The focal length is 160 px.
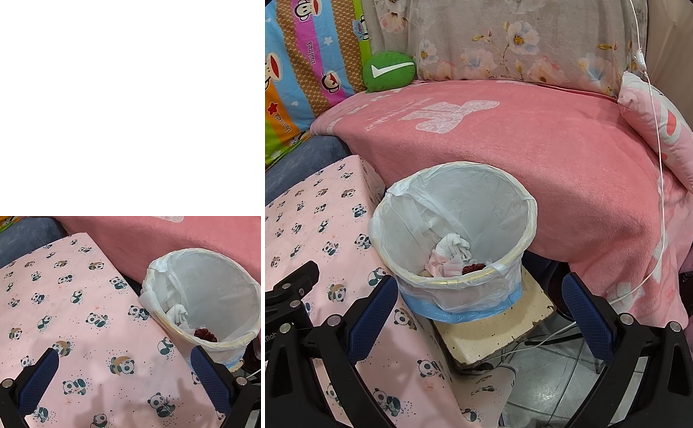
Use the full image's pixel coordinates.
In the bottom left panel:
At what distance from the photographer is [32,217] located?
2.142 ft

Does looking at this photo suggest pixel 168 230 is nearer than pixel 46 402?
No

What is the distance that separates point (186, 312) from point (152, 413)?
345 millimetres

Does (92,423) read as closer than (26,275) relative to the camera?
Yes

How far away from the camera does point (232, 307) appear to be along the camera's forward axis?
0.35 meters

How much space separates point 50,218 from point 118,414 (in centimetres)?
82.4

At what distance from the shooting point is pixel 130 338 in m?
0.24

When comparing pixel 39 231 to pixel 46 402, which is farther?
pixel 39 231

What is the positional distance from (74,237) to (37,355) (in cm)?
37.4

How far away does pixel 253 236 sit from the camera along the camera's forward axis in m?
0.32

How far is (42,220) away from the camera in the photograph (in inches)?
23.48

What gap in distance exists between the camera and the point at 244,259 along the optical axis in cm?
28.2

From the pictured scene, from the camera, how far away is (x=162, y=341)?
23.3 cm

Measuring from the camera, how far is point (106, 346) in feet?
0.78

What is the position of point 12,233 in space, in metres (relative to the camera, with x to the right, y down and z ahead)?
(-0.624, -0.444, 0.587)

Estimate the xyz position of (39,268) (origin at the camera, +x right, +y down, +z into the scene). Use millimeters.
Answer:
(-236, -131, 352)

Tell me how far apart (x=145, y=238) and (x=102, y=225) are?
0.538 ft
